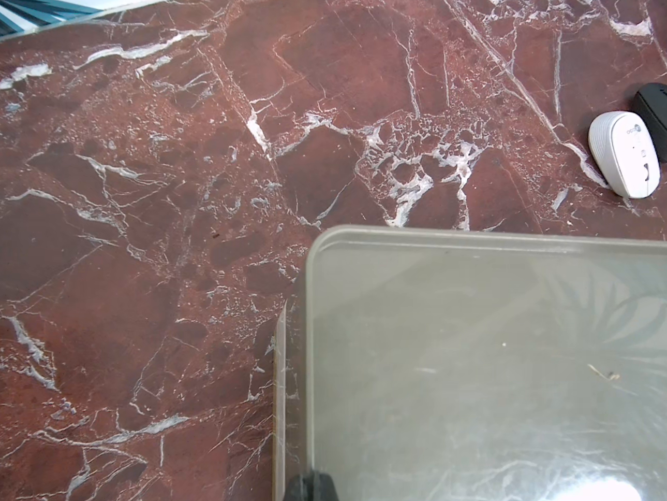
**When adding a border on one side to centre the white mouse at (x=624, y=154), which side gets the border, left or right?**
right

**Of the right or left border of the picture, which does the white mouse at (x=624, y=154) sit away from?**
left

